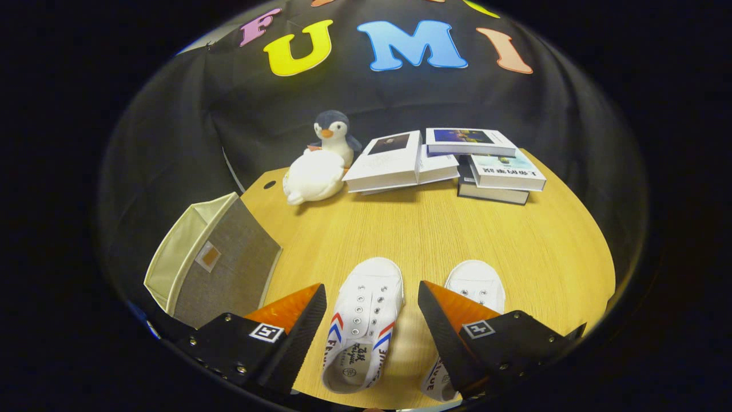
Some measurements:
What's the front-to-back distance from pixel x=363, y=244 to the penguin plush at x=333, y=134, relative to the camera? No need to be exact.
Answer: 131mm
What's the distance between the table at x=435, y=240 and the penguin plush at x=333, y=134? No need to be exact.
Answer: 409mm
What's the depth of the table at x=435, y=240 in this frame? No need to be exact.
Answer: 311mm
Distance, pixel x=465, y=215 to the grey fabric storage box at x=220, y=263? No need to be exact.
Answer: 435mm
Taking depth into account, what's the distance between pixel x=267, y=206 and the white plush toy at x=314, y=177? No need to be exact.
Answer: 236mm
Checking: how far is the grey fabric storage box at x=220, y=263 from my camera right now? No need to be exact.
Answer: 195mm
depth of the white plush toy at x=314, y=177
No need to be exact.
Answer: 427mm
